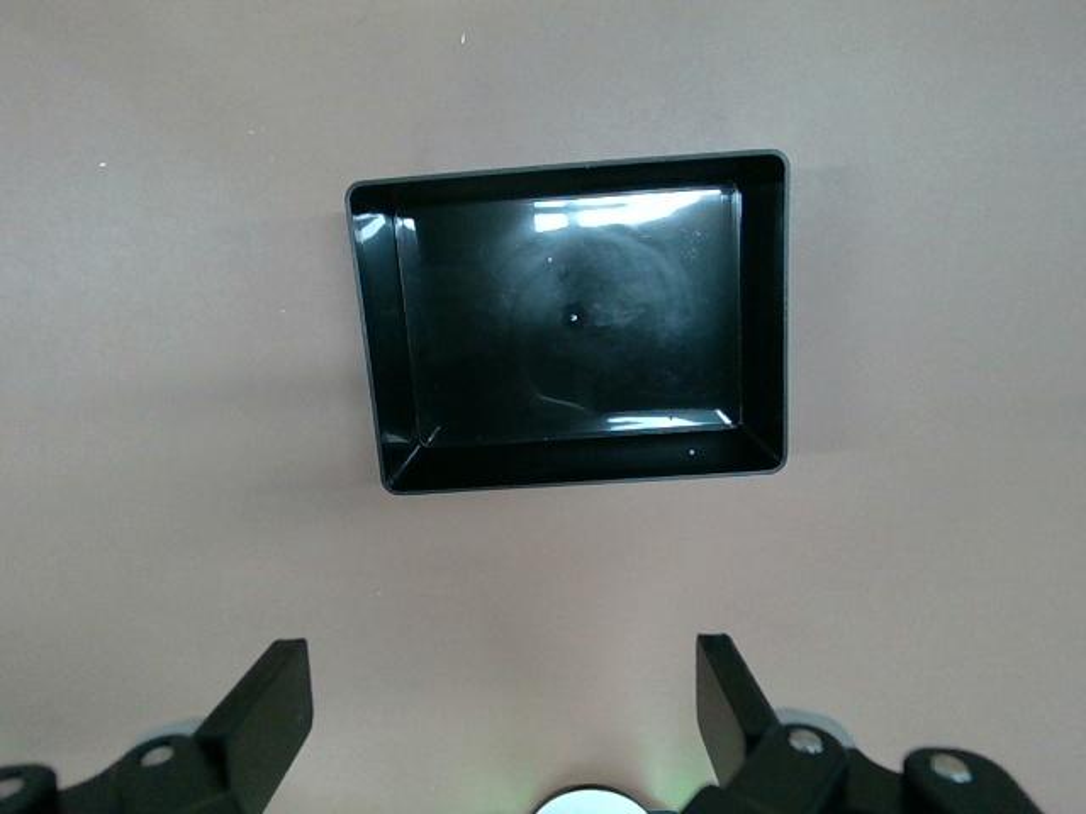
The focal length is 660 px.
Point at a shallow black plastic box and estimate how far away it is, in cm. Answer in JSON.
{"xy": [574, 323], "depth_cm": 59.2}
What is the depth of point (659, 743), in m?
0.688
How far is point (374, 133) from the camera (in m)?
0.559
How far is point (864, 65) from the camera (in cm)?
53.3
